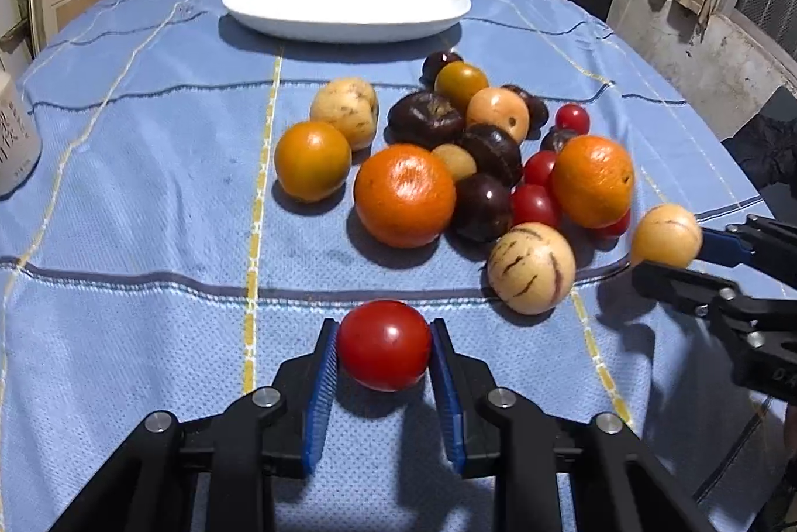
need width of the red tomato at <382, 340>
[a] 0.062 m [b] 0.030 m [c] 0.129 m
[b] 0.030 m
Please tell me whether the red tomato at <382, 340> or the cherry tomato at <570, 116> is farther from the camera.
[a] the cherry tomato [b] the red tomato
[a] the cherry tomato
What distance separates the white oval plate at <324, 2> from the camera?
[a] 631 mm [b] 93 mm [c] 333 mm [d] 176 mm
[c] 333 mm
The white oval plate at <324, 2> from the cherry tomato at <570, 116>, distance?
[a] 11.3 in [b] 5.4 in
[a] 11.3 in
